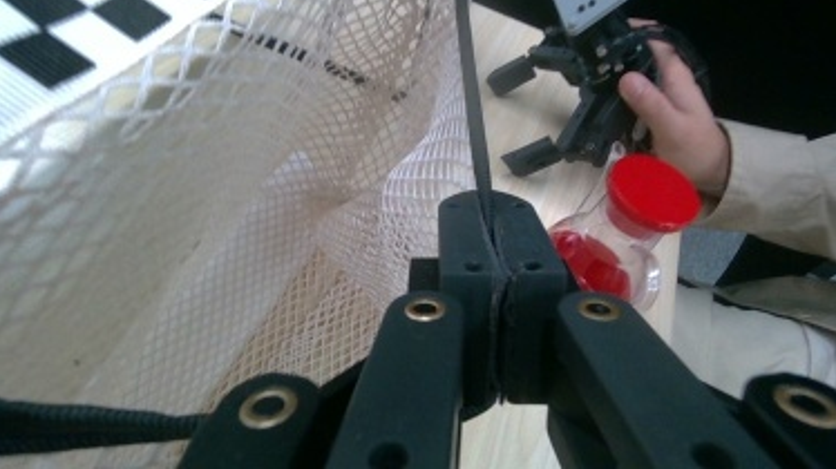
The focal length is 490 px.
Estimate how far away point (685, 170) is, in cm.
35.9
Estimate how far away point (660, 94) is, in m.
0.331
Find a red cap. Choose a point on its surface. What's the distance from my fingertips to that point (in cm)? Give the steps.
Where the fingertips would meet: at (477, 229), depth ≈ 11.2 cm
Red cap: at (651, 193), depth ≈ 22.0 cm
Forward = object depth − fingertip depth = 22.0 − 11.2 = 10.8 cm
Right of the fingertips ≈ 9.0 cm
Down from the fingertips ≈ -1.0 cm
Distance = √(forward² + right² + down²) = √(10.8² + 9.0² + (-1.0)²) = 14.1 cm
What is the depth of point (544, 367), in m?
0.081
